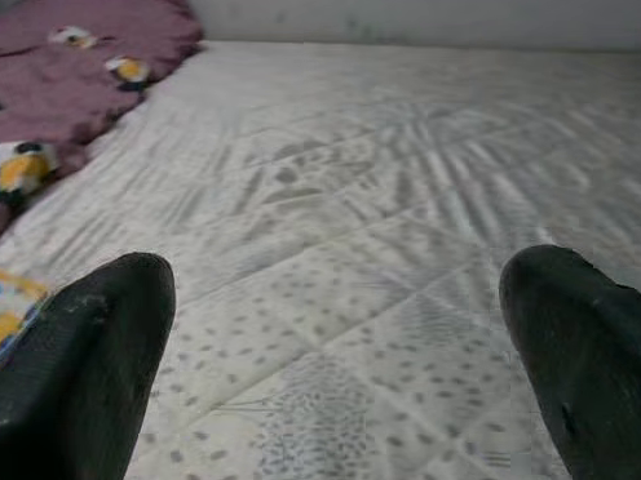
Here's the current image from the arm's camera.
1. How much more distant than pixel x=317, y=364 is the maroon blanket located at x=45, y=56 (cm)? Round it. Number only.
63
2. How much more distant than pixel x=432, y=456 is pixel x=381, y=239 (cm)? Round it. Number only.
20
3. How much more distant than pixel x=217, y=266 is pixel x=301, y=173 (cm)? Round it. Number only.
18
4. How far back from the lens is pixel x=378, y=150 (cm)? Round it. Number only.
67
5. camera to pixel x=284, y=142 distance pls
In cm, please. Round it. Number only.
69
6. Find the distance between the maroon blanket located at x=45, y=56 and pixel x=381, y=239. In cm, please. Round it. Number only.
81
